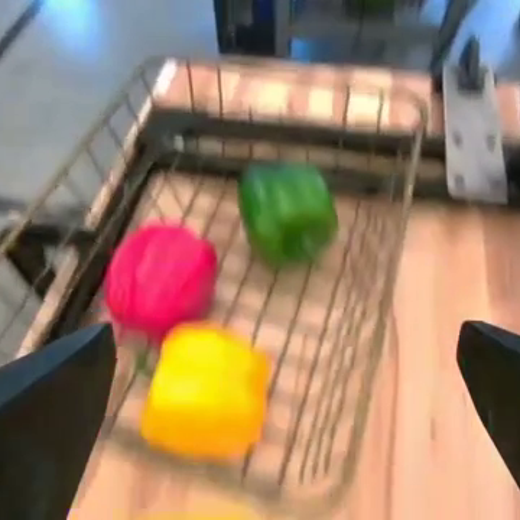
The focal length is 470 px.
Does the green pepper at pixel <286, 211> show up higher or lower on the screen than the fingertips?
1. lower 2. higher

2.

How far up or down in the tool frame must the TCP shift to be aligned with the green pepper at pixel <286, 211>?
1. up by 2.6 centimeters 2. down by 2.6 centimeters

2.

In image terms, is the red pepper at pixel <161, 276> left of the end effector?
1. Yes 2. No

1.

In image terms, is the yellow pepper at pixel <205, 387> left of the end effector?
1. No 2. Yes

2.

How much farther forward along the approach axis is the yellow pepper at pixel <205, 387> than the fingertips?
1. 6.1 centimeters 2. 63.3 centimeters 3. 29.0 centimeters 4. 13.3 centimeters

4.

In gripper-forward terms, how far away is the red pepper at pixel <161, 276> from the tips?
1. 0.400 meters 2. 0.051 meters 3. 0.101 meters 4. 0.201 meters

4.

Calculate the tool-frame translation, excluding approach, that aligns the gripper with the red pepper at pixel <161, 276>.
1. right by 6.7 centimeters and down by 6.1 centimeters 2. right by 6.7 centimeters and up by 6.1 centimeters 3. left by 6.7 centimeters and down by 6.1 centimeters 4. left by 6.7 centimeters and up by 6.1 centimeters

3.

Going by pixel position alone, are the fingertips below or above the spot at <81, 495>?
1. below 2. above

2.

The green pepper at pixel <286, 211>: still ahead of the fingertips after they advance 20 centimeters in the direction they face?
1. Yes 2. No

1.

